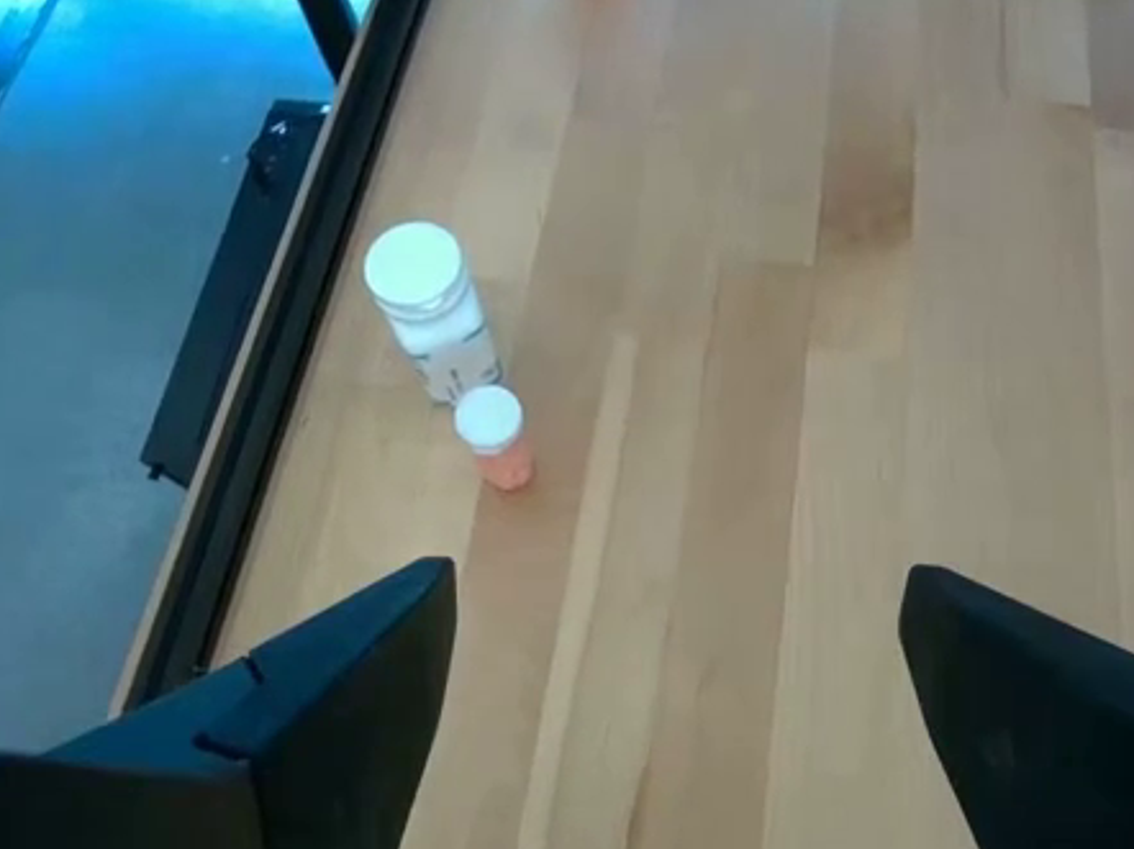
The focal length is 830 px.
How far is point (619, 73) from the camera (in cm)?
47.2
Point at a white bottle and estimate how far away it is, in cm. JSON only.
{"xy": [422, 283], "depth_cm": 32.7}
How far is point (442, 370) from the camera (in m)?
0.361
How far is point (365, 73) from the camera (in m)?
0.462
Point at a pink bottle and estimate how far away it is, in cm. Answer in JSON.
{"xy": [488, 419], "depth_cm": 32.8}
